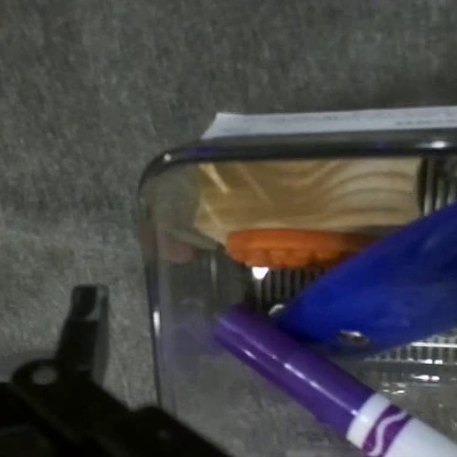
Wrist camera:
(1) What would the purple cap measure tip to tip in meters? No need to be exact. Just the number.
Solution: 0.04
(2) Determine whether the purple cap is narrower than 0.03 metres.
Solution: Yes
